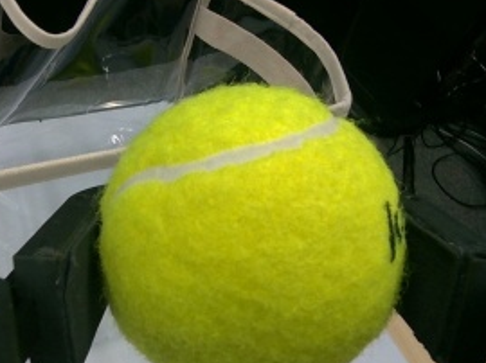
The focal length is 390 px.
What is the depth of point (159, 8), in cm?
32.0
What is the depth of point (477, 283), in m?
0.068
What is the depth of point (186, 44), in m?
0.351
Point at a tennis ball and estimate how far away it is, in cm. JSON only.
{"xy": [254, 247], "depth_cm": 6.4}
